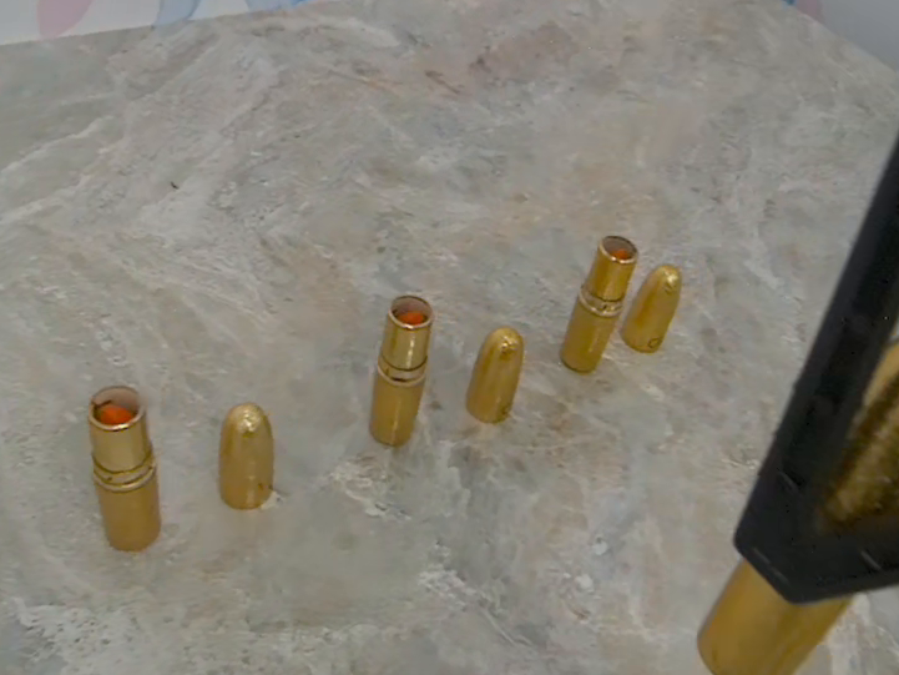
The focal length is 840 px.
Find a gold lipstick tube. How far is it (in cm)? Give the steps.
Position in the image: (611, 266)
Opposite edges: (577, 372), (620, 236)
Size in pixels = sqrt((620 - 577)^2 + (372 - 236)^2) = 143 px
Actual size ≈ 6.2 cm
Distance = focal length * actual size / size in pixels = 840 * 6.2 / 143 = 36.4 cm
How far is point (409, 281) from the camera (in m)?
0.400
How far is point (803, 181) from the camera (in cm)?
52.1
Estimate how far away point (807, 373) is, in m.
0.128
